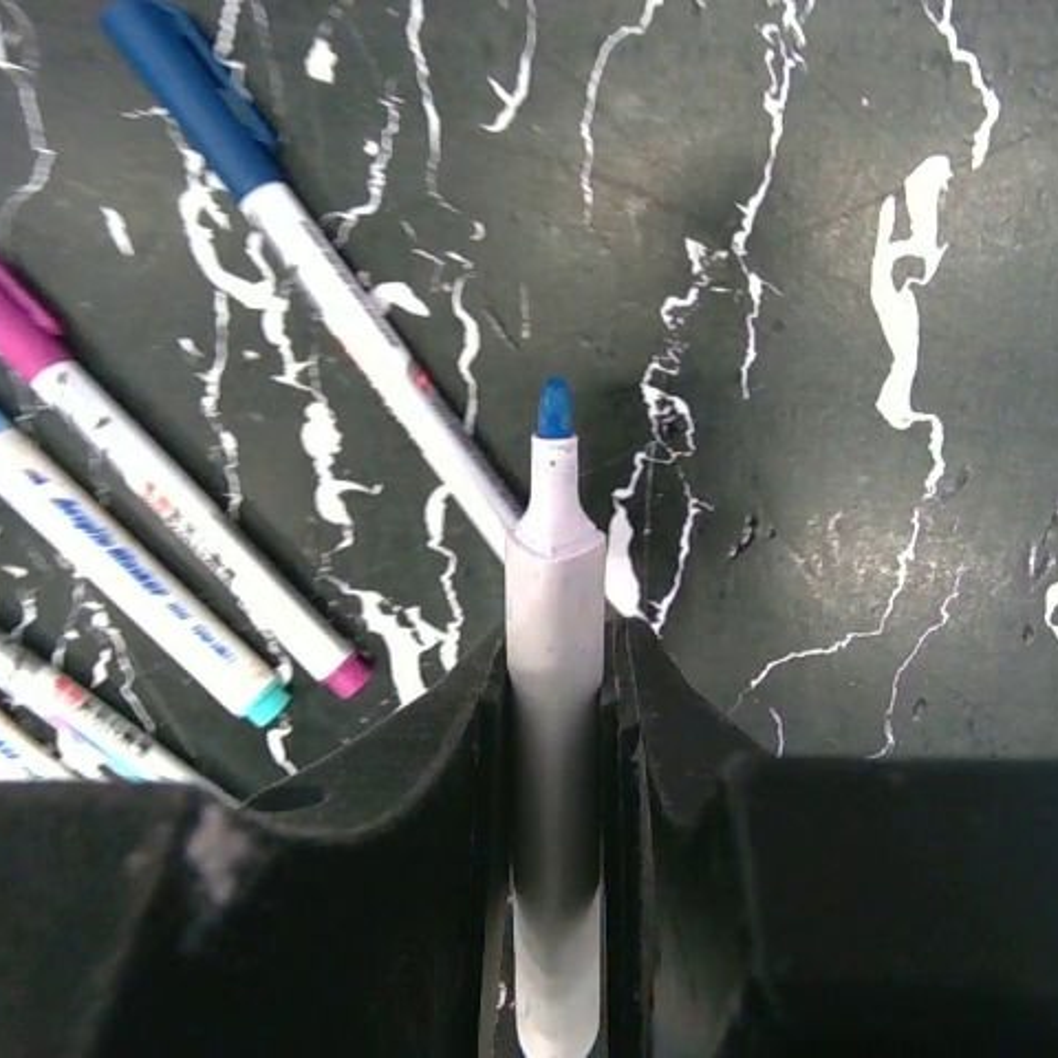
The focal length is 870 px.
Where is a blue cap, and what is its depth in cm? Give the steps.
Location: (162, 42)
Endpoints: (171, 111), (225, 69)
Span in pixels = sqrt((225 - 171)^2 + (111 - 69)^2) = 68 px
True span: about 1.4 cm
Depth = focal length * true span / span in pixels = 870 * 1.4 / 68 = 17.9 cm
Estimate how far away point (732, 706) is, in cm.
20.7
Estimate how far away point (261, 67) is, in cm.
17.3
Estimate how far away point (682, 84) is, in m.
0.17
